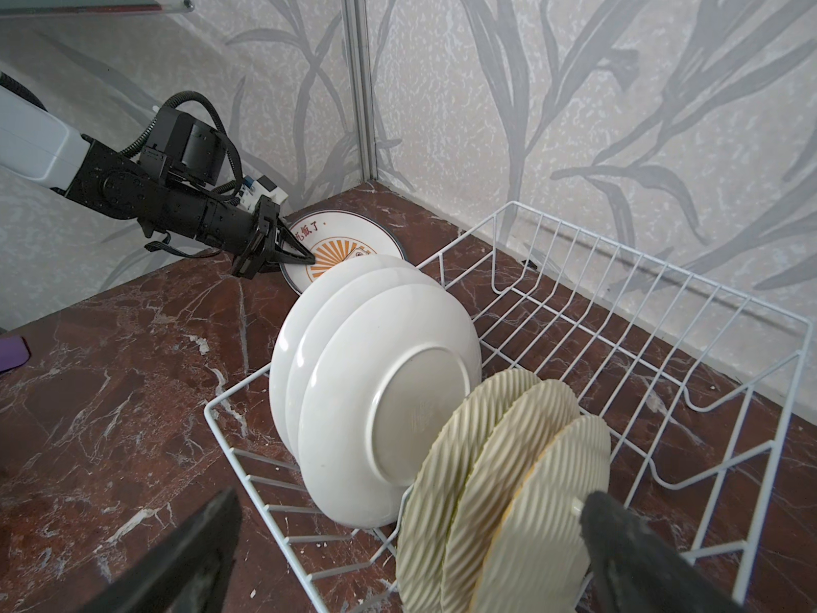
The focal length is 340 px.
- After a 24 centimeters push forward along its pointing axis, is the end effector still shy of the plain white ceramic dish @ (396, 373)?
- no
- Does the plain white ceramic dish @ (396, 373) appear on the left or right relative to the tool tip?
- left
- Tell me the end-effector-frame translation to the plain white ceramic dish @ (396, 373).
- left: 1.0 centimeters; down: 6.9 centimeters; forward: 14.9 centimeters
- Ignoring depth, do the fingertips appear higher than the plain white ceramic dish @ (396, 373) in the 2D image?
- no
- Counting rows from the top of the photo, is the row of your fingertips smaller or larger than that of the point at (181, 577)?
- smaller
